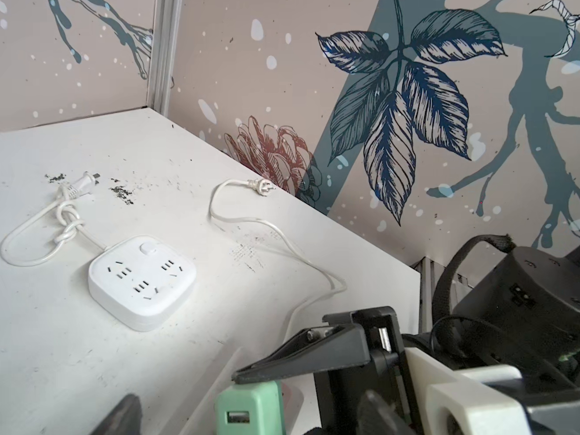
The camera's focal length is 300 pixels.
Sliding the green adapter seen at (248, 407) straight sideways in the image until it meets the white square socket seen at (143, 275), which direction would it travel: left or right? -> left
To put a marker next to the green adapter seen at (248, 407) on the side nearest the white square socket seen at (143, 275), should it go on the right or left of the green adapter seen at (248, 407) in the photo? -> left
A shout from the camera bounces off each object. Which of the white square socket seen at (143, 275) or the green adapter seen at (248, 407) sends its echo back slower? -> the white square socket
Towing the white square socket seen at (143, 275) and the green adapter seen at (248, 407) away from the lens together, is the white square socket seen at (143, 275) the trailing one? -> no
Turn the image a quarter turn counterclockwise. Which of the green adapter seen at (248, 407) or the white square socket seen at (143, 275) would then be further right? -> the green adapter
